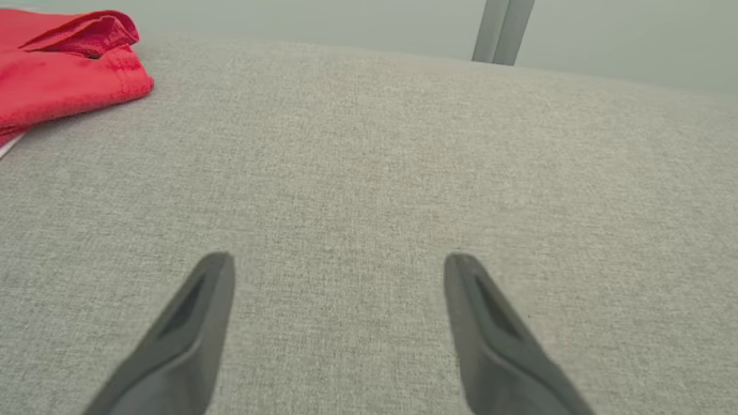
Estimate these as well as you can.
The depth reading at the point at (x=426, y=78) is 41 cm.
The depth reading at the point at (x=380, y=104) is 36 cm.
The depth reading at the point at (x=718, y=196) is 31 cm.
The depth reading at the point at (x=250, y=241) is 24 cm.
